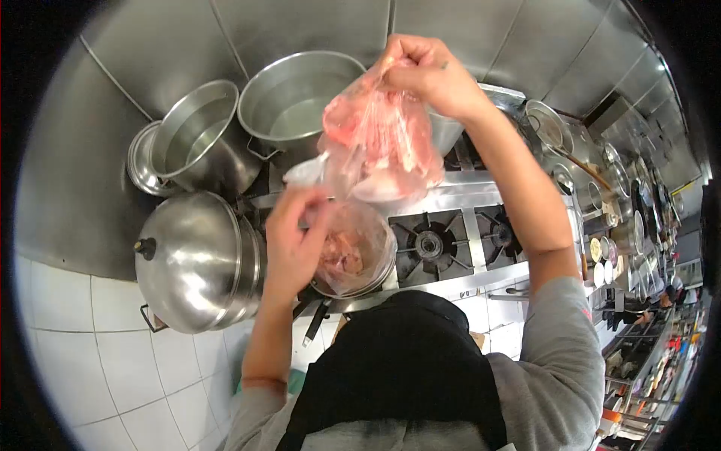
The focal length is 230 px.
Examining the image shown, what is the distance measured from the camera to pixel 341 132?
0.846 ft

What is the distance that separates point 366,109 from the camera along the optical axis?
0.760ft

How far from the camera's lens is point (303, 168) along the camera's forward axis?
12.06 inches

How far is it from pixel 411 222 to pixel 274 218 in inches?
25.58

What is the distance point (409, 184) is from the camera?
0.30 meters

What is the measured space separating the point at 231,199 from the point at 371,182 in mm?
612

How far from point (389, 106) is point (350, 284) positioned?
498mm

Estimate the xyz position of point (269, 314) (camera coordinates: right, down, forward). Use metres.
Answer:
(-0.132, 0.106, 0.286)

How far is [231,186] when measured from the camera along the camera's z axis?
0.68 metres

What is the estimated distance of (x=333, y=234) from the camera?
0.65 m

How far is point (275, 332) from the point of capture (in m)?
0.29

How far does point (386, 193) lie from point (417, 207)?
0.57 meters

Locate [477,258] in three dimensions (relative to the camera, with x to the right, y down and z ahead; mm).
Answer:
(438, 82, 819)

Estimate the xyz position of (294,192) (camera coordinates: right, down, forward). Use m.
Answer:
(-0.088, -0.056, 0.273)

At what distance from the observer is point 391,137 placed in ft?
0.84

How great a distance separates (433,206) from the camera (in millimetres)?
872
